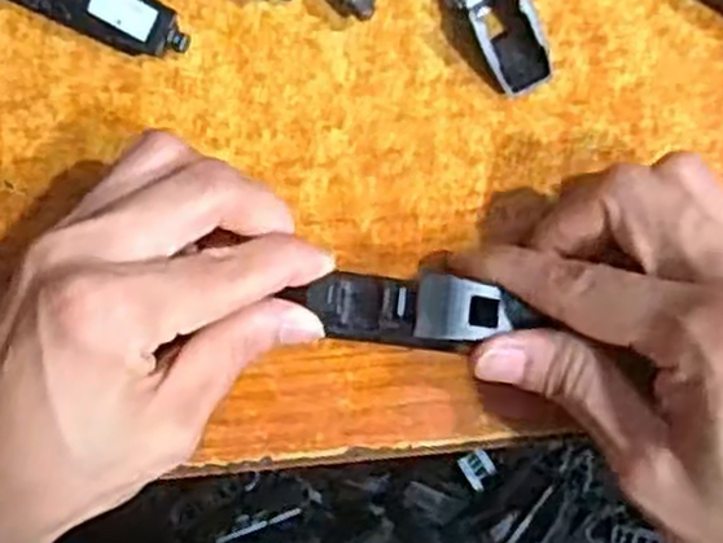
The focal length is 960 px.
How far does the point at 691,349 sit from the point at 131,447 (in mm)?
133

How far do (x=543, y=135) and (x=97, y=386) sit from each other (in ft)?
0.504

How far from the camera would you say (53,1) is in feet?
0.943

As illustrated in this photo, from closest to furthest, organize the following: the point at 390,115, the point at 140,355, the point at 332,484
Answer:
the point at 140,355 → the point at 390,115 → the point at 332,484

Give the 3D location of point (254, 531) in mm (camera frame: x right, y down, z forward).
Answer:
(-72, 174, 650)

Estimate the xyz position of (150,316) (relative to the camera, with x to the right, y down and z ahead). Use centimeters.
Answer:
(-5.0, 1.1, 22.5)

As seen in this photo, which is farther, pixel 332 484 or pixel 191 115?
pixel 332 484

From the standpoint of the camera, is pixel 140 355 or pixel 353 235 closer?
pixel 140 355

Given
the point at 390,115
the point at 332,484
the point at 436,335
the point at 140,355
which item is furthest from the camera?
the point at 332,484

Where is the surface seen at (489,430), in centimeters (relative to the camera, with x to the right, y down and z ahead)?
(3.6, 4.6, 28.7)

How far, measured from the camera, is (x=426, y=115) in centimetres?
29.5

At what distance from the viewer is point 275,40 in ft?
0.969

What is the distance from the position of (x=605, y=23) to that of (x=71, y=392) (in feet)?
0.631

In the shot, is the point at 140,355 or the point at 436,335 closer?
the point at 140,355

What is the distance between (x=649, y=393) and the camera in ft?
0.824

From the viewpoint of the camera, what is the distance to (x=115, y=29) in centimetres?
28.2

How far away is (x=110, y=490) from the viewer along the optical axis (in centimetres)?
23.8

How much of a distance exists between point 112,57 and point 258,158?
5.7cm

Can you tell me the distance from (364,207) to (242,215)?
5.1 centimetres

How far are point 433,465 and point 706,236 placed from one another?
1.506 ft

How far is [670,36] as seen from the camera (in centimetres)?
29.9

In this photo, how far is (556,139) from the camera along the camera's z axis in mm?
295

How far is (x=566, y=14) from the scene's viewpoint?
0.983ft
